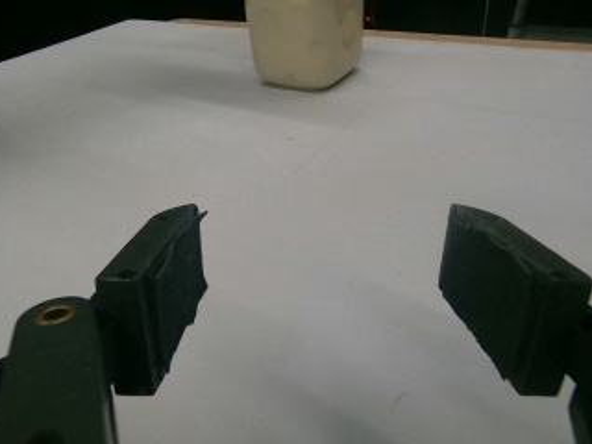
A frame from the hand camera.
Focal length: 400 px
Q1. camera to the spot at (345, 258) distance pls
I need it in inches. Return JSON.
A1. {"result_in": 7.3}

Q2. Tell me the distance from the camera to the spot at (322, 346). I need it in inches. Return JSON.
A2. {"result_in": 5.9}

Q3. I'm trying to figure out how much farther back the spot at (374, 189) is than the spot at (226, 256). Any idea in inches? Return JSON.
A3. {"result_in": 1.2}

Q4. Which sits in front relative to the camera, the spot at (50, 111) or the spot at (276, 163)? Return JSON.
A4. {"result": "spot at (276, 163)"}

